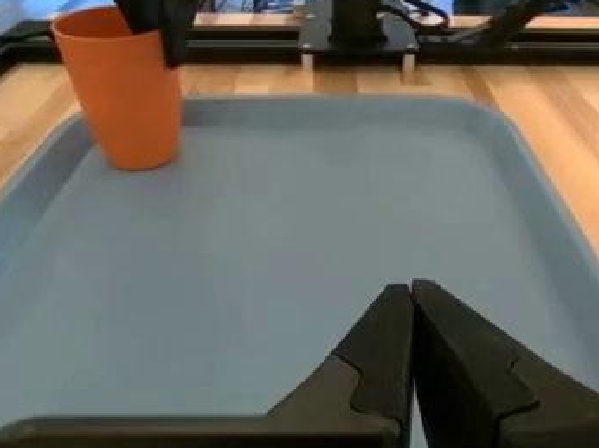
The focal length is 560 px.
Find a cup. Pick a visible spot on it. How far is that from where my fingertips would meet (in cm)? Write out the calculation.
Where the fingertips would meet: pixel (408, 307), depth ~ 11.0 cm
Cup: pixel (127, 83), depth ~ 36.6 cm
Forward = object depth - fingertip depth = 36.6 - 11.0 = 25.6 cm
Right of the fingertips ~ -16.0 cm
Down from the fingertips ~ -10.1 cm
Distance = sqrt(forward**2 + right**2 + down**2) = sqrt(25.6**2 + (-16.0)**2 + (-10.1)**2) = 31.8 cm
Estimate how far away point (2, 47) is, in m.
0.575
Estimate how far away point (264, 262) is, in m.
0.334
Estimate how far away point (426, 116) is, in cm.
50.2
